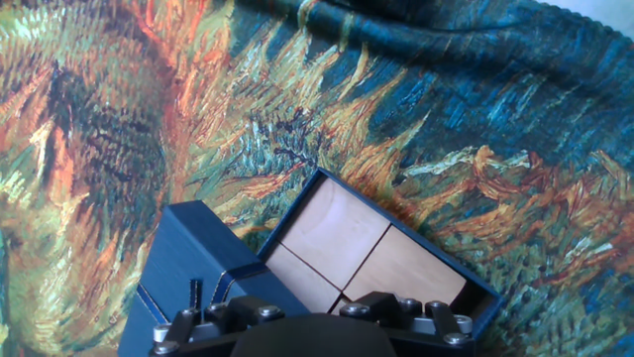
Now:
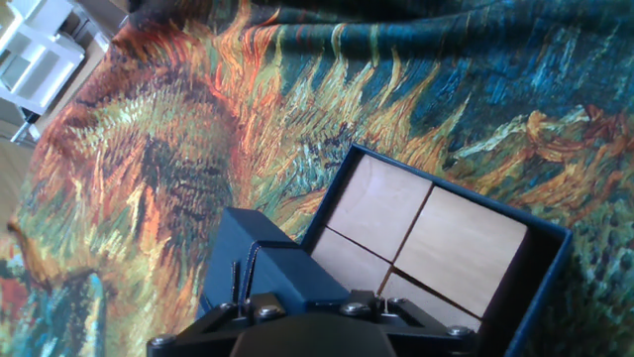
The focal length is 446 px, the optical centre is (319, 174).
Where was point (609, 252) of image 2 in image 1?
[516, 287]
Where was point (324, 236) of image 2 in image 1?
[277, 252]
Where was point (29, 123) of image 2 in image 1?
out of view
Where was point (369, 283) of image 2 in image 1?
[318, 305]
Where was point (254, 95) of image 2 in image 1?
[195, 46]
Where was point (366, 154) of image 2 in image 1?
[329, 177]
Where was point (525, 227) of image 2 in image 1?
[464, 281]
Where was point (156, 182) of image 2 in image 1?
[67, 125]
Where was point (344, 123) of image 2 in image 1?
[300, 108]
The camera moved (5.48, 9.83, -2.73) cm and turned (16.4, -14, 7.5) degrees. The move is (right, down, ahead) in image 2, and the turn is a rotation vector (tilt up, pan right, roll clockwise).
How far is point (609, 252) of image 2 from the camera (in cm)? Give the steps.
In image 1: (516, 287)
Lens distortion: small
With the camera's turn undone = (516, 287) rotated by (-16.4, 14, -7.5) degrees = (733, 428)
Disparity in y = 428 − 252 = 176 px
Pixels from centre = 428 − 174 = 254 px
Depth = (focal length × move down − pixels from centre × move ahead) / disparity = (446 × 9.83 − 254 × (-2.73)) / 176 = (4384.18 − (-693.42)) / 176 = 5077.6 / 176 = 28.9 cm
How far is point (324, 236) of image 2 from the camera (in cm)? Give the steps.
In image 1: (277, 252)
Lens distortion: small
With the camera's turn undone = (277, 252) rotated by (-16.4, 14, -7.5) degrees = (409, 394)
Disparity in y = 394 − 236 = 158 px
Pixels from centre = 394 − 174 = 220 px
Depth = (focal length × move down − pixels from centre × move ahead) / disparity = (446 × 9.83 − 220 × (-2.73)) / 158 = (4384.18 − (-600.6)) / 158 = 4984.78 / 158 = 31.5 cm
